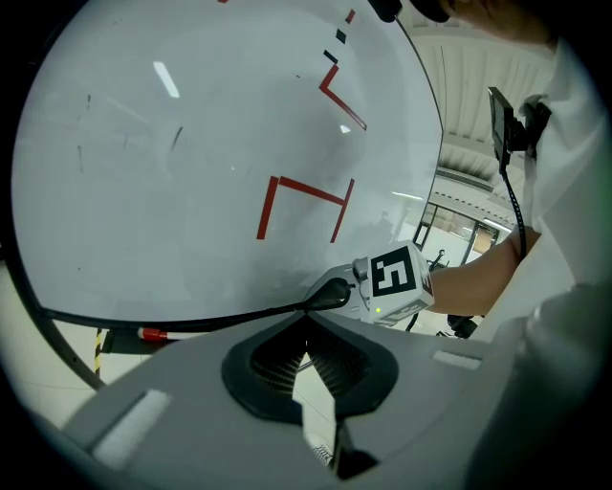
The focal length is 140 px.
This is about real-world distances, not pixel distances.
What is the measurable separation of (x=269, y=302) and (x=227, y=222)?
6.19 inches

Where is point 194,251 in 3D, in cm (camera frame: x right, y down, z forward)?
(-12.5, 0.8, 13.8)

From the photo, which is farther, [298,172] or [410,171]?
[410,171]

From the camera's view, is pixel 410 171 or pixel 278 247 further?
pixel 410 171

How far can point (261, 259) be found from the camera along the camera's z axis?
196mm

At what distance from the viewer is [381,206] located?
33.5cm

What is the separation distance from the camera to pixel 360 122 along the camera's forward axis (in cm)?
19.6

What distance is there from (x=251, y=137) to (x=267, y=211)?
86 mm

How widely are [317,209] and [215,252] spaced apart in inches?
6.12

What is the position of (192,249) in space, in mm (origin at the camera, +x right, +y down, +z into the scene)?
(-126, 6, 136)

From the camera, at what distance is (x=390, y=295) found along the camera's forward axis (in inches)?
5.49

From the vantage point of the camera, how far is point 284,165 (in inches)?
6.36

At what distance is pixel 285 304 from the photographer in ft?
0.868

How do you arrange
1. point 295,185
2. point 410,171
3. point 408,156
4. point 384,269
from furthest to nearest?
point 410,171
point 408,156
point 295,185
point 384,269

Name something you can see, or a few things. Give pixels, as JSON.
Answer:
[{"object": "red-capped marker", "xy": [154, 333]}]

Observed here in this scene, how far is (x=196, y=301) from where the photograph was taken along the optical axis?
158mm

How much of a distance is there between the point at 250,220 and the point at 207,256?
0.066 metres

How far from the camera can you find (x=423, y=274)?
133mm
